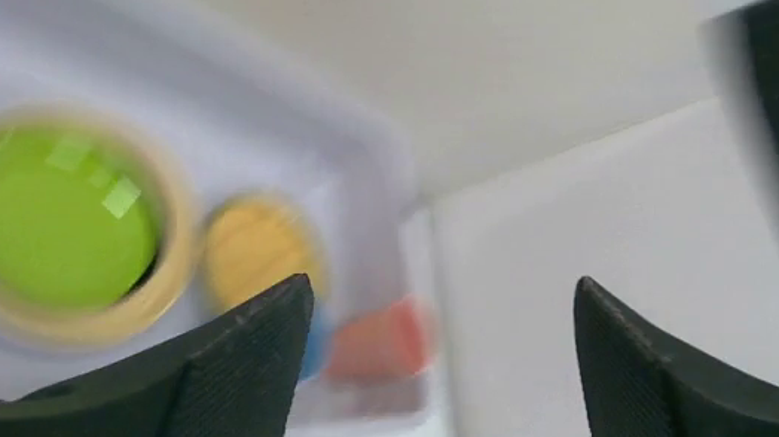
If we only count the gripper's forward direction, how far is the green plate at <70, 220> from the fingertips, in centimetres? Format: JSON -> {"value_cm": 20.6}
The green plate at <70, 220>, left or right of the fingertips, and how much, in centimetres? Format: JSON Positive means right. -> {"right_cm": -30.6}
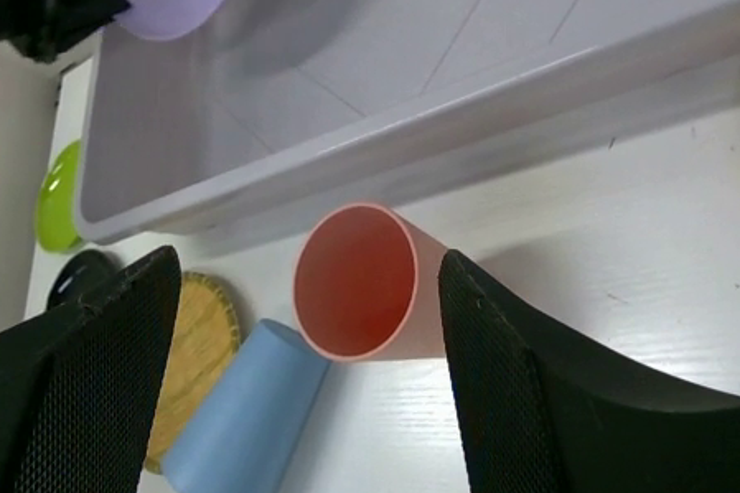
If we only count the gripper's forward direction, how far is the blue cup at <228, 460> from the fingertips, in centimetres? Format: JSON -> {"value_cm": 5.8}
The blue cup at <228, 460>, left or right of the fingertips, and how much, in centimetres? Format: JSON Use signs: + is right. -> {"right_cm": -6.7}
